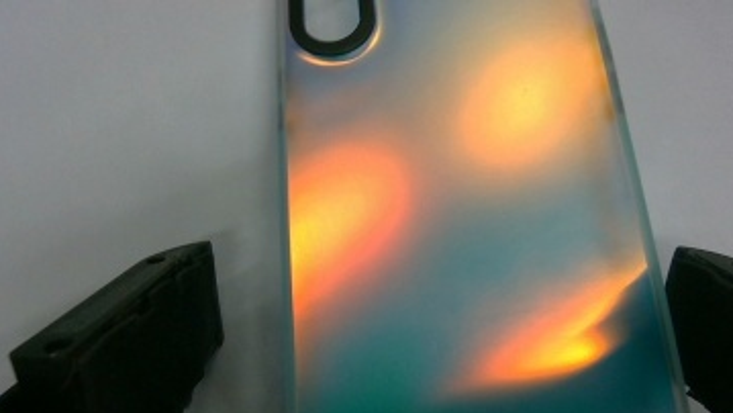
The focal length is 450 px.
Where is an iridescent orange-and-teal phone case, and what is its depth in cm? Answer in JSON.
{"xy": [474, 254], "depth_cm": 8.6}
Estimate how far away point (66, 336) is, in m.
0.056
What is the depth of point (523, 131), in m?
0.091
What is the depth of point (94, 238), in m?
0.099
